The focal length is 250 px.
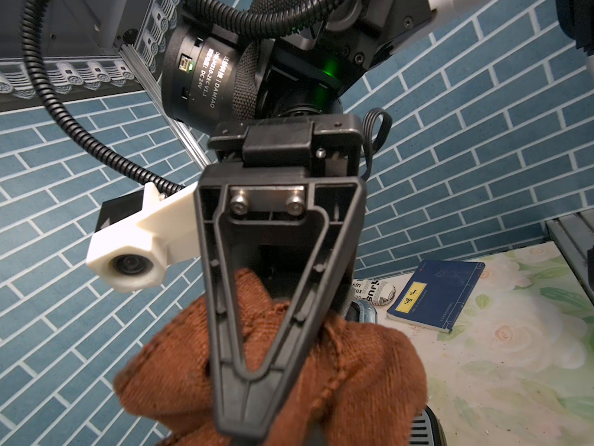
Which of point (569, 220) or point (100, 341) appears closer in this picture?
point (100, 341)

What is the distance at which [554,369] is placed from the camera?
360mm

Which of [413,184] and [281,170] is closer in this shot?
[281,170]

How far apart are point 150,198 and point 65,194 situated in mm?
606

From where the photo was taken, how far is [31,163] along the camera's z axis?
48.7 cm

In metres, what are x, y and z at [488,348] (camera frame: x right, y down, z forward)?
(0.312, 0.194, 0.426)

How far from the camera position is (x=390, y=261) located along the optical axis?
77.4cm

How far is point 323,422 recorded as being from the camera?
0.067 meters

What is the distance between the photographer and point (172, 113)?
157 mm

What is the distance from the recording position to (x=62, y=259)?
475 mm

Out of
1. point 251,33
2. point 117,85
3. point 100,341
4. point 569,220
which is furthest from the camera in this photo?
point 117,85

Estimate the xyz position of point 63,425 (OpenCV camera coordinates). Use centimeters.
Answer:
(-42.9, 34.6, 39.9)

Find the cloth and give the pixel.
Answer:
(364,371)

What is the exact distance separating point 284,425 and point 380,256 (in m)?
0.767

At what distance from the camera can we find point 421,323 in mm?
526

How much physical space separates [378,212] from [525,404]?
46.2 centimetres

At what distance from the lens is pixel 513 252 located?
1.853ft

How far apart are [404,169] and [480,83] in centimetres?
19.7
